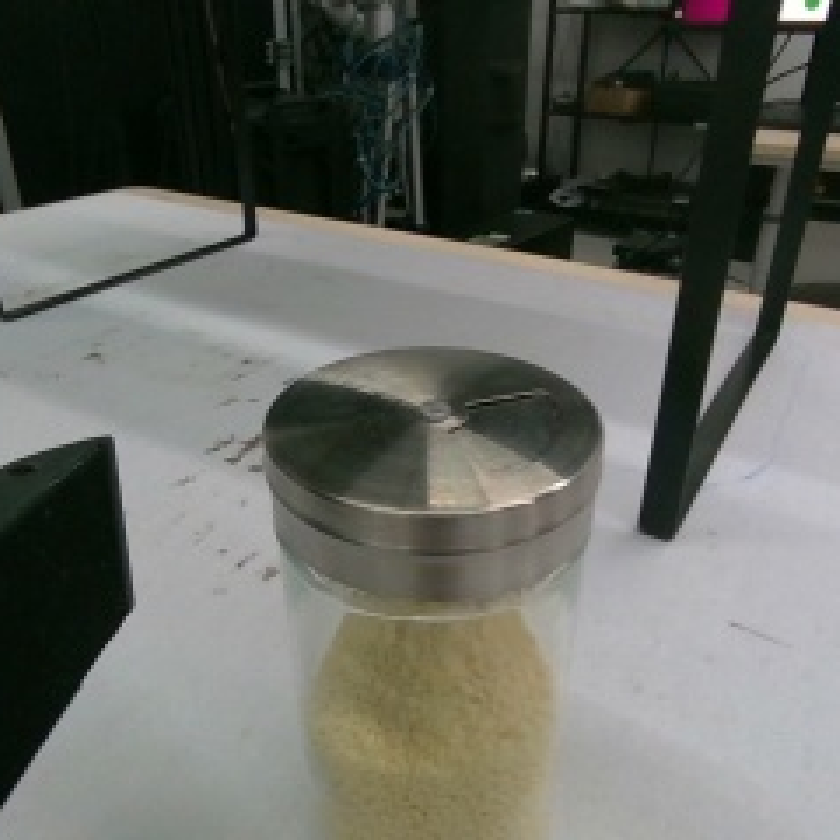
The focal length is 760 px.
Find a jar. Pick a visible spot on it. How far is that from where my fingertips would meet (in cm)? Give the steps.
Where the fingertips would meet: at (483, 462), depth ≈ 11.2 cm
Jar: at (432, 442), depth ≈ 10.5 cm
Ahead = object depth - fingertip depth = 10.5 - 11.2 = -0.7 cm
Right of the fingertips ≈ -0.8 cm
Down from the fingertips ≈ -0.3 cm
Straight-line distance = √(ahead² + right² + down²) = √((-0.7)² + (-0.8)² + (-0.3)²) = 1.1 cm
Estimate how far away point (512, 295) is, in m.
0.452
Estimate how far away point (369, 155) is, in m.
2.378
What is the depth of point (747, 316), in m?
0.428
